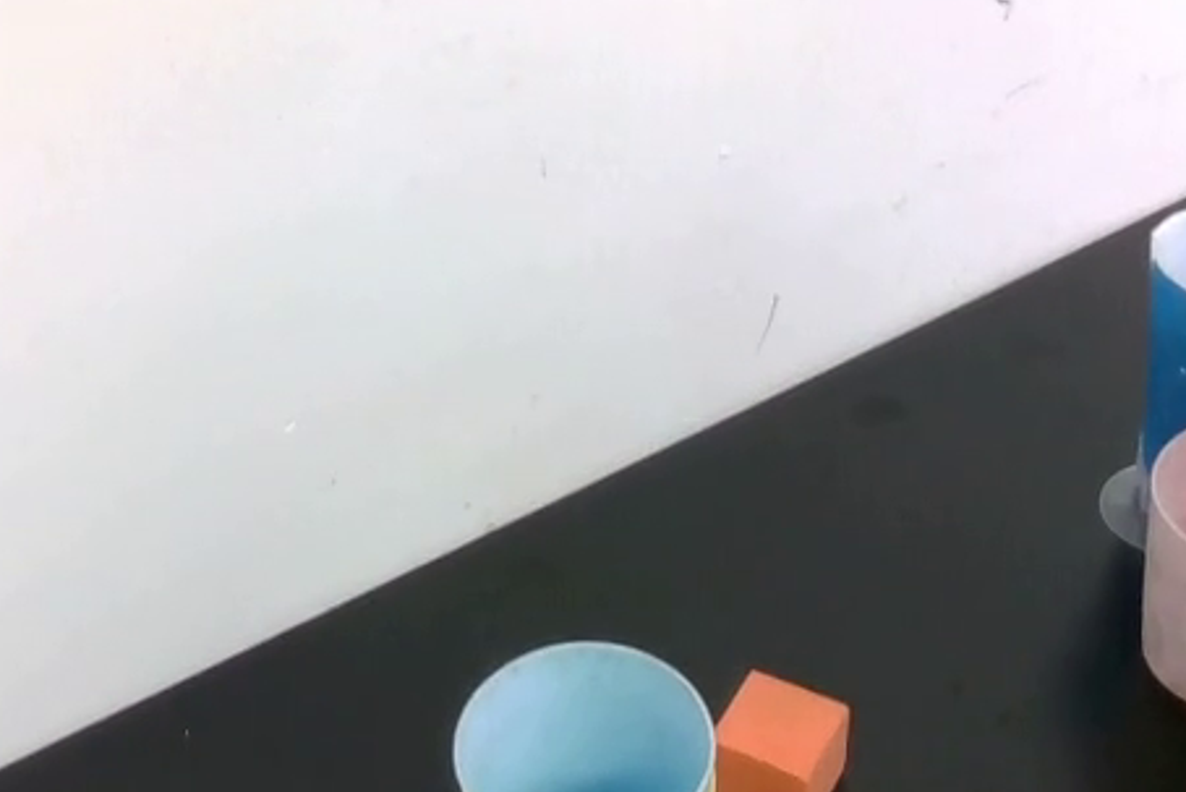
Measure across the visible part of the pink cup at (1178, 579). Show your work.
Real size ≈ 9.7 cm
Endpoints: (1178, 437), (1178, 693)
Size in the image = 693 - 437 = 256 px
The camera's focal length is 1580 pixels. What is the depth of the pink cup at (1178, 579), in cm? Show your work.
Distance from the camera = focal length × real size / size in the image = 1580 × 9.7 / 256 = 59.9 cm
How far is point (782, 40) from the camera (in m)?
0.62
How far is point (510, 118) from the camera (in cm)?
58.7
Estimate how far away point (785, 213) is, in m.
0.68
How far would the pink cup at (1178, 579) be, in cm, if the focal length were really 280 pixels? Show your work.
Distance from the camera = focal length × real size / size in the image = 280 × 9.7 / 256 = 10.6 cm
